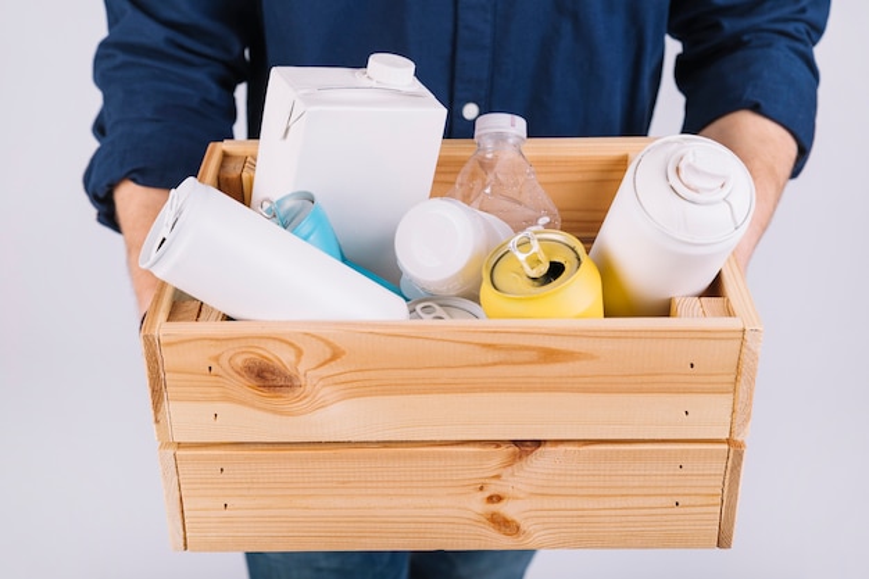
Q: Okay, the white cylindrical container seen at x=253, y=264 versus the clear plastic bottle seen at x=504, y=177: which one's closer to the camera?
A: The white cylindrical container
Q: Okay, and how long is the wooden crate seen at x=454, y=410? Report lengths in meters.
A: Around 0.325 meters
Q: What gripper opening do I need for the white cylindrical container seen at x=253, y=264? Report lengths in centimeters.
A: Around 5.4 centimeters
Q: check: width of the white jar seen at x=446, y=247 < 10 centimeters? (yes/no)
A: Yes
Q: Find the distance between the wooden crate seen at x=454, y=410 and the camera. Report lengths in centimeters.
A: Around 94.5 centimeters
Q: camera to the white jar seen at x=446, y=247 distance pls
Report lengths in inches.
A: Around 37.8 inches
